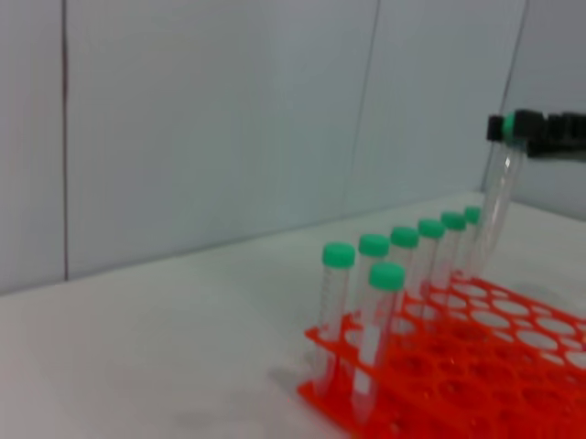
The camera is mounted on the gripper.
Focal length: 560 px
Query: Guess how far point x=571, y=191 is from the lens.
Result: 91.2 cm
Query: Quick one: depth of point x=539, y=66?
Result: 91.9 cm
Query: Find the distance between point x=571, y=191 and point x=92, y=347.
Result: 79.4 cm
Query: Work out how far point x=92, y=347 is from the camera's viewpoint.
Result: 42.2 cm
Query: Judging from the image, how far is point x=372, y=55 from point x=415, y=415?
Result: 48.3 cm
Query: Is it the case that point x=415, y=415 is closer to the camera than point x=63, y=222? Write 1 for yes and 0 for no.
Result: 1
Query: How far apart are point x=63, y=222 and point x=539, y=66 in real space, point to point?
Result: 78.1 cm
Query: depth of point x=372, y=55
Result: 70.9 cm
